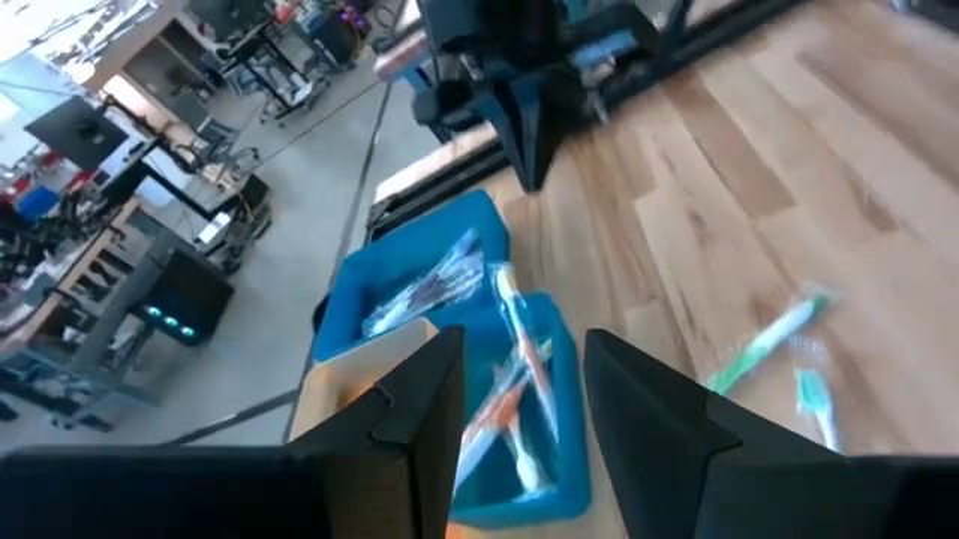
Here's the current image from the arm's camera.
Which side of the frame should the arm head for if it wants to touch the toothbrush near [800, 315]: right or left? Right
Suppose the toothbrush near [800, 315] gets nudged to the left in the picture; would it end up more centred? Yes
